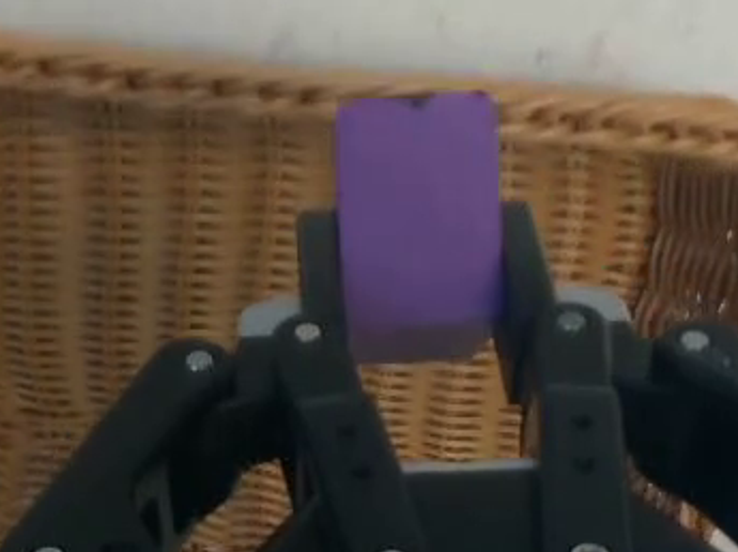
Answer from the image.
The wicker basket is at a depth of 0.441 metres.
The purple triangular block is at a depth of 0.202 metres.
To fit around the purple triangular block, the fingers should spread 0.025 metres.
The physical length of the purple triangular block comes to roughly 0.041 metres.
Between the wicker basket at x=54, y=270 and the purple triangular block at x=418, y=221, the distance is 0.256 metres.
